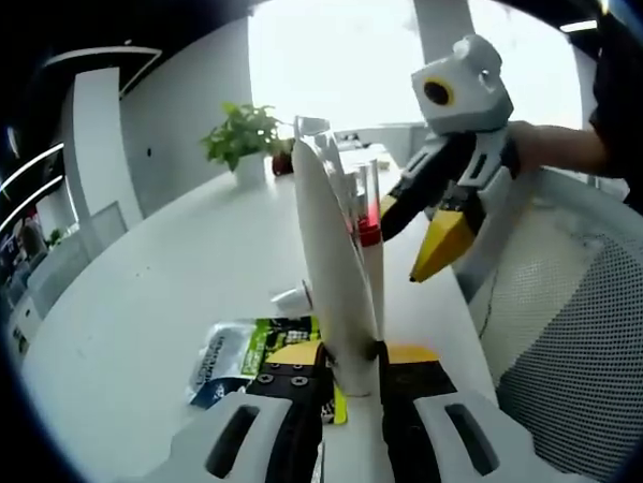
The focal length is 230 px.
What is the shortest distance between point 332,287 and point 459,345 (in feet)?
0.56

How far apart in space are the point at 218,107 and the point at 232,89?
243 millimetres

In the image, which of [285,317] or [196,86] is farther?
[196,86]

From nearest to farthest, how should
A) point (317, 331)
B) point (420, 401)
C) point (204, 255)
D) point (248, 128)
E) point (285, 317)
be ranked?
point (420, 401) → point (317, 331) → point (285, 317) → point (204, 255) → point (248, 128)

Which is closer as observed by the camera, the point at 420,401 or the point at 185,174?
the point at 420,401

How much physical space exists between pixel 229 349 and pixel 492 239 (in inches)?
12.29

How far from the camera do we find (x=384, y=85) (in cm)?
170.3

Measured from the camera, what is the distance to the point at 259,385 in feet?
0.23

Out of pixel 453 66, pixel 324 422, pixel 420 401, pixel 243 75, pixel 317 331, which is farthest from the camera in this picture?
pixel 243 75

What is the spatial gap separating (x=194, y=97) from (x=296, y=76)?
118.3 centimetres

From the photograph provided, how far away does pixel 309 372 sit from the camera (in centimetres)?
7.9

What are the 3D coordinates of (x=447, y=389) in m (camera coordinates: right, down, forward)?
(0.041, 0.050, 0.057)

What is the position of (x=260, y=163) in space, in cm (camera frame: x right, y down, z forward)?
(-25.3, -31.4, 86.6)

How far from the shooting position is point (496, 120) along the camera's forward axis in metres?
0.11

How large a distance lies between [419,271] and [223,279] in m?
0.30

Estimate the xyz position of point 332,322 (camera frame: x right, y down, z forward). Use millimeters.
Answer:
(4, 34, 92)

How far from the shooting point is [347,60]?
5.361 ft

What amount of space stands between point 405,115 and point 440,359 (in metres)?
2.22

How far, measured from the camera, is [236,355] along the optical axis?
0.20 metres

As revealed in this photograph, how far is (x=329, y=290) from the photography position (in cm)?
8.6

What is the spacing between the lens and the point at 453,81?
112 mm

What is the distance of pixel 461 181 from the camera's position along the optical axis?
0.420ft
